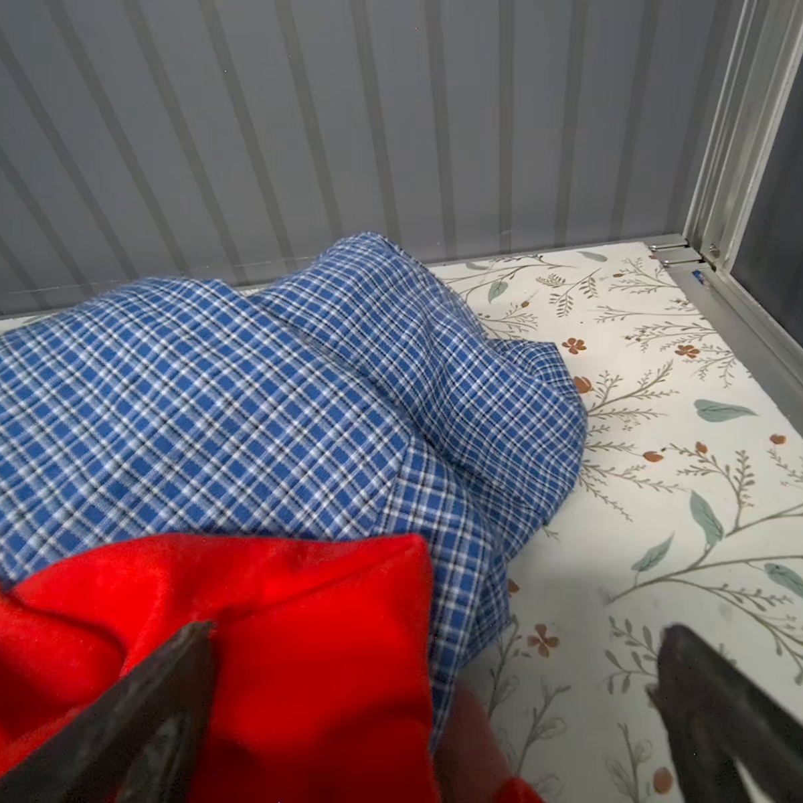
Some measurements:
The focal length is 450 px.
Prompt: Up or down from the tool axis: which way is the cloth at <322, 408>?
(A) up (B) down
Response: A

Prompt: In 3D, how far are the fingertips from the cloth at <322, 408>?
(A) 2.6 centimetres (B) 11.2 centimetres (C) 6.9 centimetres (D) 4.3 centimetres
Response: C

